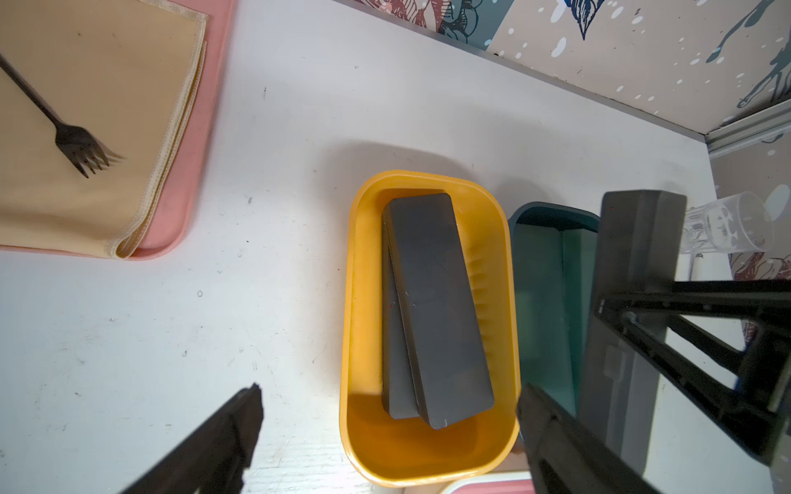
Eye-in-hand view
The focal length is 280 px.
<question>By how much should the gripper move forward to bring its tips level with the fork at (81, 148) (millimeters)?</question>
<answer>183 millimeters</answer>
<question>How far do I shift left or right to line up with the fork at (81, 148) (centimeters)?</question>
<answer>left by 27 centimeters</answer>
